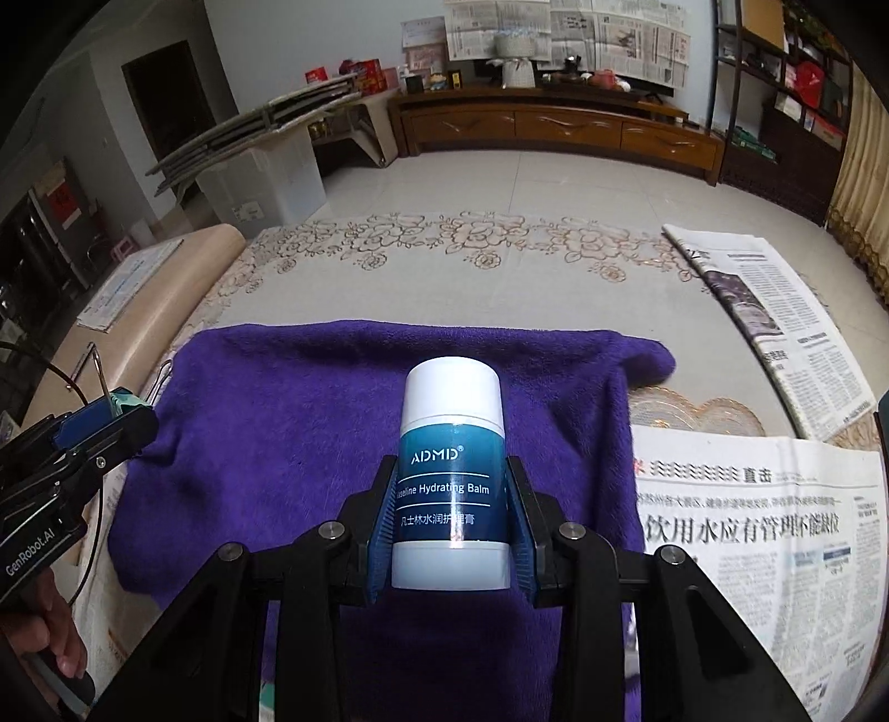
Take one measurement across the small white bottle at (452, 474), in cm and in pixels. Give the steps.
Physical size ≈ 3.1 cm
Endpoints: (398, 474), (504, 474)
Size in pixels = 504 - 398 = 106 px
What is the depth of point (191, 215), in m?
2.202
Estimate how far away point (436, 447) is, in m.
0.095
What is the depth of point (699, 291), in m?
0.243
